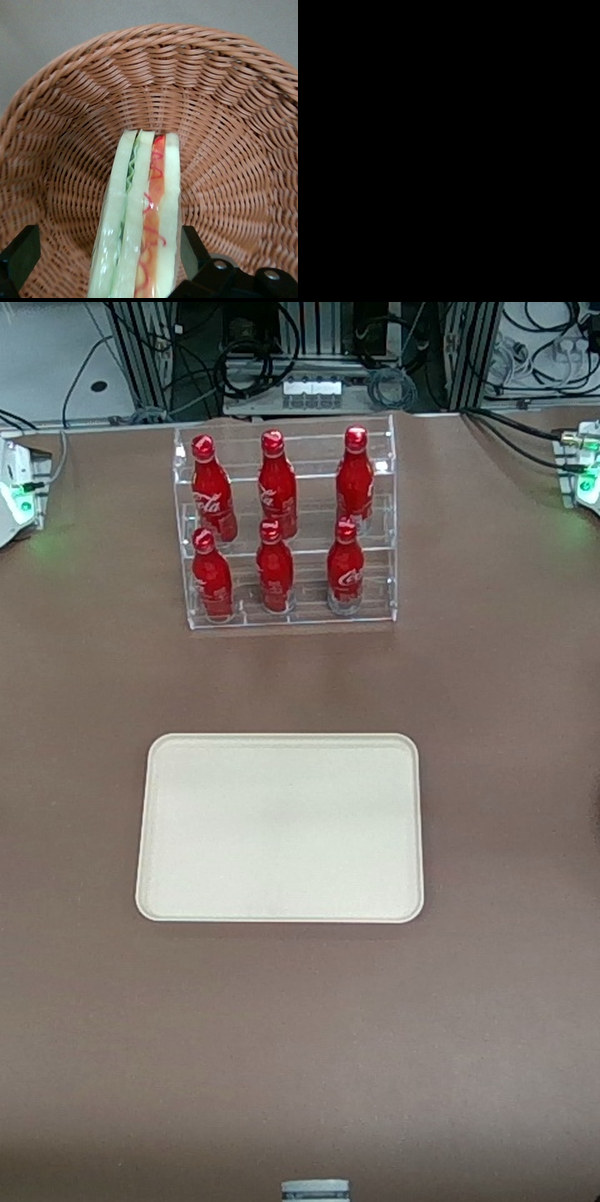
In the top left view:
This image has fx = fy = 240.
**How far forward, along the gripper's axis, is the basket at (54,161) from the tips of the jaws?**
7.4 cm.

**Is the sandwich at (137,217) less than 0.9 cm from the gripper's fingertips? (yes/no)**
No.

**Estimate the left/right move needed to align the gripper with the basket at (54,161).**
6.0 cm left.

